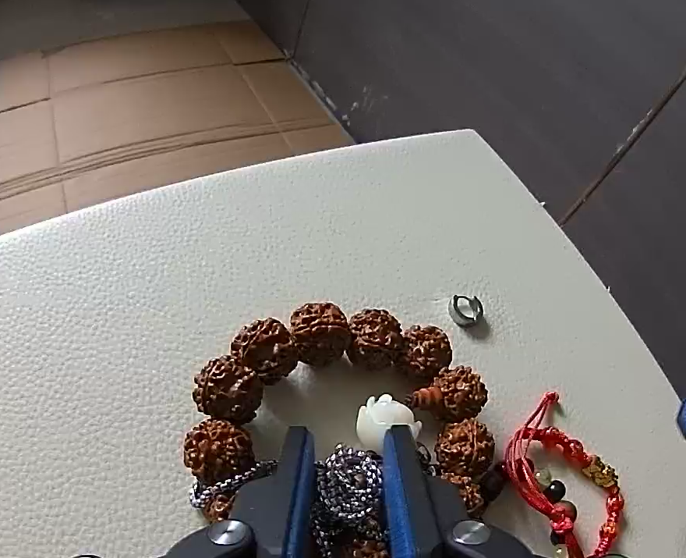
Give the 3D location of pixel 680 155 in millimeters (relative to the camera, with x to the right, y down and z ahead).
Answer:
(370, -144, 423)

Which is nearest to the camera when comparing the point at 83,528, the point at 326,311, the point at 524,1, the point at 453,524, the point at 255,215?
the point at 453,524

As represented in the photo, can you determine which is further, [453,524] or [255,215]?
[255,215]

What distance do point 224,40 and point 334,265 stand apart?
43.23 inches

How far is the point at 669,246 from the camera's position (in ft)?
1.52

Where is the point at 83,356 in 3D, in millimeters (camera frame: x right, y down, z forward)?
(-78, 22, 128)

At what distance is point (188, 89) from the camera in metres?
0.91

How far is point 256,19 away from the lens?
3.714ft

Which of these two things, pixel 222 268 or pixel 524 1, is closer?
pixel 222 268

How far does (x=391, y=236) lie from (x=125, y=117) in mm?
823

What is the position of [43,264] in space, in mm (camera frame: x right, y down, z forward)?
(-101, -7, 140)

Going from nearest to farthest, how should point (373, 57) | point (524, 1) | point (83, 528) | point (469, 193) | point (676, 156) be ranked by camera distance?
1. point (83, 528)
2. point (469, 193)
3. point (676, 156)
4. point (524, 1)
5. point (373, 57)

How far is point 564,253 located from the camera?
0.690 feet

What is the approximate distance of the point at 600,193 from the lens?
0.53 metres

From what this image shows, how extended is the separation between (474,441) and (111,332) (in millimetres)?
113

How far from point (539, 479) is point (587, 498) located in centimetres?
2.7

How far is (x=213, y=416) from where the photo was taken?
0.393 feet

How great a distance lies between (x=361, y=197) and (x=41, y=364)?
134 mm

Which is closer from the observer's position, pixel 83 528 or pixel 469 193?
pixel 83 528

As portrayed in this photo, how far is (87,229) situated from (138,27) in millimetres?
1146

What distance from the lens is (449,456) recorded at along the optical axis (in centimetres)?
12.6

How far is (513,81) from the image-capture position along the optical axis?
0.59 m

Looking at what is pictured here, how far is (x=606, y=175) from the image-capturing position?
518mm
